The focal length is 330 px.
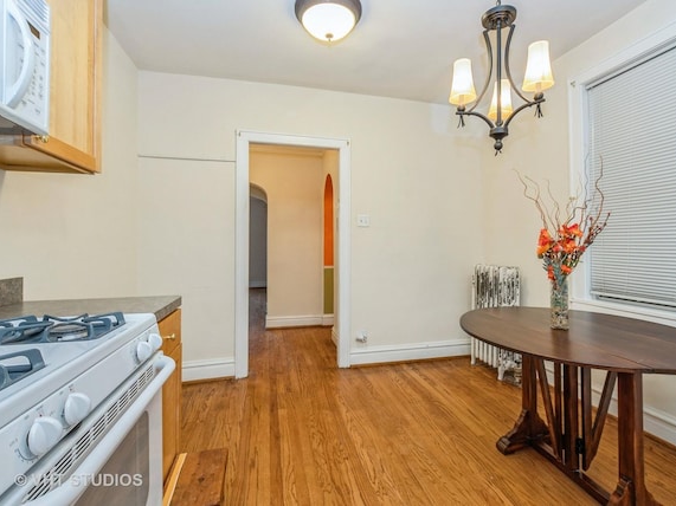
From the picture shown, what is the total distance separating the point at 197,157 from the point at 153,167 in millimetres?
342

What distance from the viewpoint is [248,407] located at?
2.37 meters

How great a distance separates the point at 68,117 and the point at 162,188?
1585 millimetres

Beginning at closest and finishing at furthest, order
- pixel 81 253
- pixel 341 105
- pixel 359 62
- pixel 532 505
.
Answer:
1. pixel 532 505
2. pixel 81 253
3. pixel 359 62
4. pixel 341 105

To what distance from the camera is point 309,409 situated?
2312 millimetres

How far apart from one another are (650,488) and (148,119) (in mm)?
3895

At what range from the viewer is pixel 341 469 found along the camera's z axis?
1.68 meters

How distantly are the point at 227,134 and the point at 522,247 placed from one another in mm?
2723

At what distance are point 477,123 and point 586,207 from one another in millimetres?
1519

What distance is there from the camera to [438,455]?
177cm

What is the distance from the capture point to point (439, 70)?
264 centimetres

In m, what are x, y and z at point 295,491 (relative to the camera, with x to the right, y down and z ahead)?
(-0.19, 1.10, 1.54)

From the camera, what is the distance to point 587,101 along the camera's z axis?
7.49ft

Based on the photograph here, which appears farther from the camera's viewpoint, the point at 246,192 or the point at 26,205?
the point at 246,192

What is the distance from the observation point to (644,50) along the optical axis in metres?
1.88

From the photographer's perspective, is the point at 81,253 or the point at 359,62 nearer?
the point at 81,253

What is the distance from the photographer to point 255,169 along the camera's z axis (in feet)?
15.2

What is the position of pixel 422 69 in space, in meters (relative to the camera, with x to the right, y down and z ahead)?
(0.68, -1.48, 2.63)

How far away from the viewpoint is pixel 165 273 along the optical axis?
280 cm

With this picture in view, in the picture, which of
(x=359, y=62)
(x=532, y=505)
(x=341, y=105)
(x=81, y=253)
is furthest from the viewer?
(x=341, y=105)

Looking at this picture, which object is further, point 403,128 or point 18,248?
point 403,128

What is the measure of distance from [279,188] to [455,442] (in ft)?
12.4

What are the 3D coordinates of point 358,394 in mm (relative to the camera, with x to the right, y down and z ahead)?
(161, 1087, 2546)
